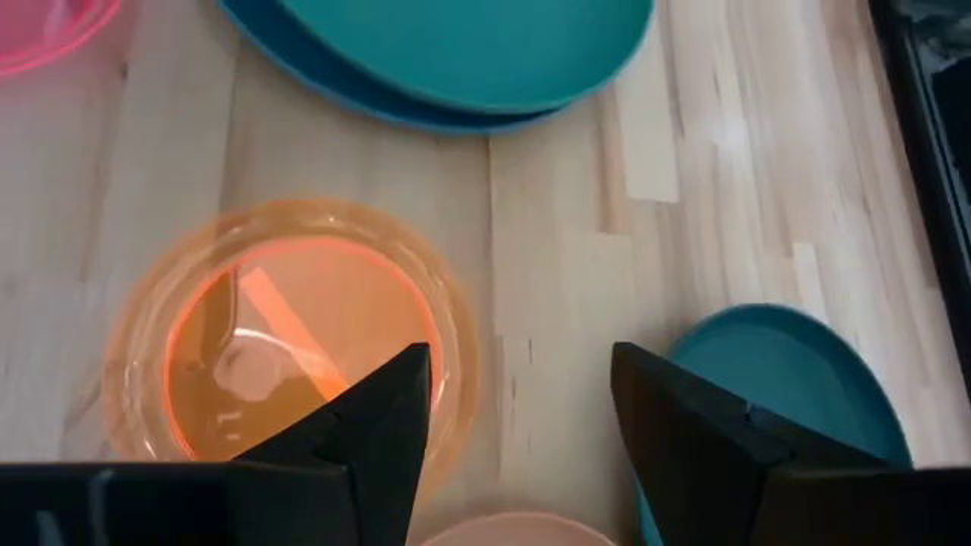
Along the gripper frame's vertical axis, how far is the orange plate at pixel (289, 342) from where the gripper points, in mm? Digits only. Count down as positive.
54
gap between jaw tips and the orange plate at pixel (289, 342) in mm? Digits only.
158
